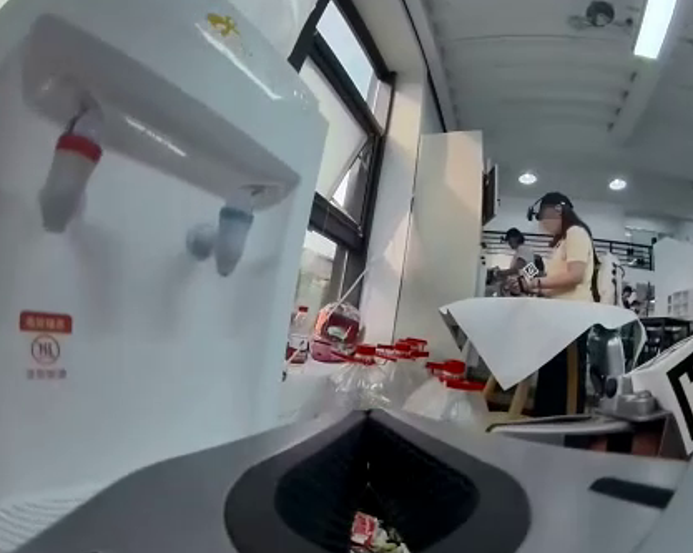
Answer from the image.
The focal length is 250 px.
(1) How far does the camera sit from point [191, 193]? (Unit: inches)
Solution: Around 7.1 in.
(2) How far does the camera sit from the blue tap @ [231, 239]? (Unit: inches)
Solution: Around 6.6 in.
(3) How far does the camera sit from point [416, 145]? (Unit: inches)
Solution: Around 61.6 in.
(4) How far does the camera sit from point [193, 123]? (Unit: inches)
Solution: Around 5.9 in.
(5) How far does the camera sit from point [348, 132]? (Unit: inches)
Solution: Around 59.1 in.
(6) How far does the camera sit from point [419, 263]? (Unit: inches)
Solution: Around 55.6 in.
